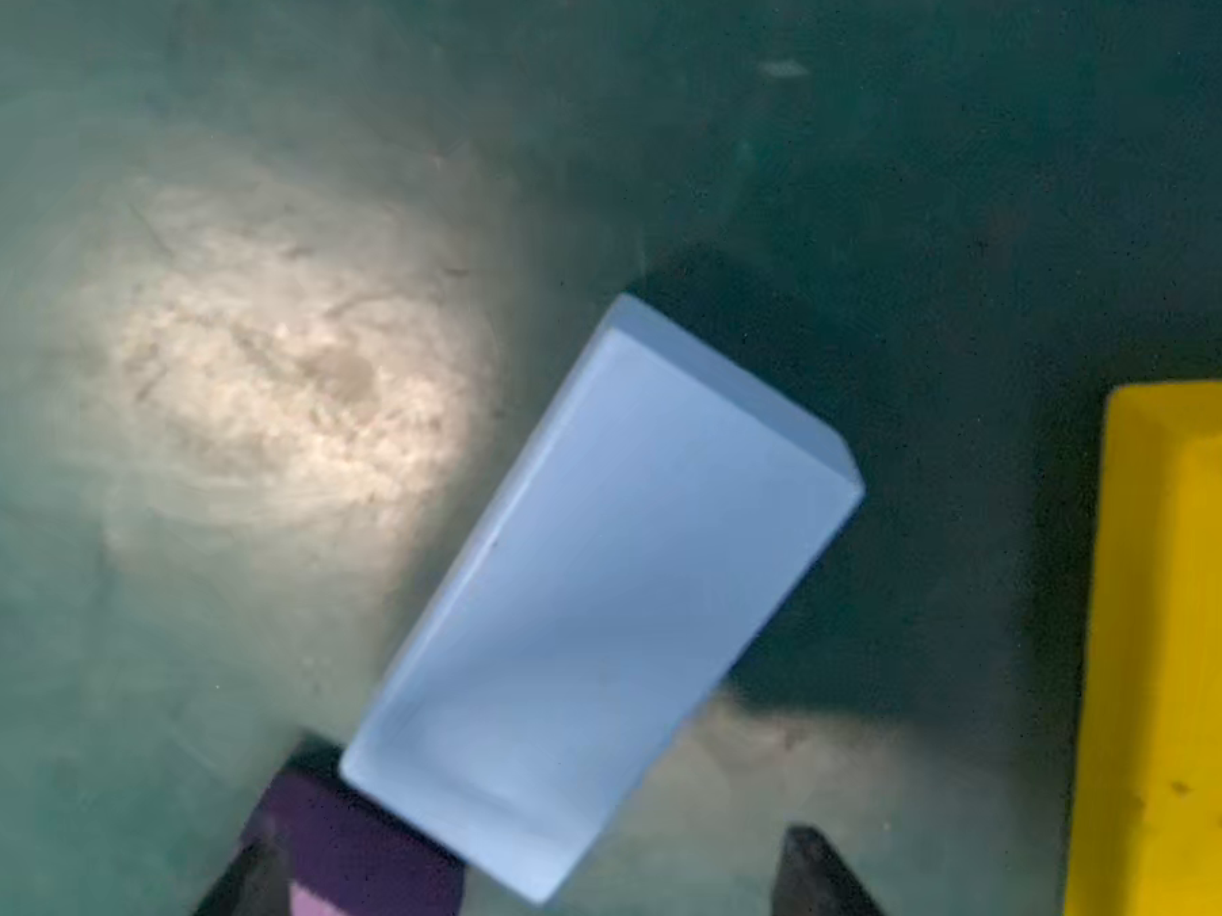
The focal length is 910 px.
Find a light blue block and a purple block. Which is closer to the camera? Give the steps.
Light blue block: at (679, 495), depth ≈ 8.7 cm
Purple block: at (381, 885), depth ≈ 11.2 cm
Depths: 8.7 < 11.2
Answer: light blue block
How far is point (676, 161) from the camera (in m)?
0.094
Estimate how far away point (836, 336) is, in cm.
9.7
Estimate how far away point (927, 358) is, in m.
0.096
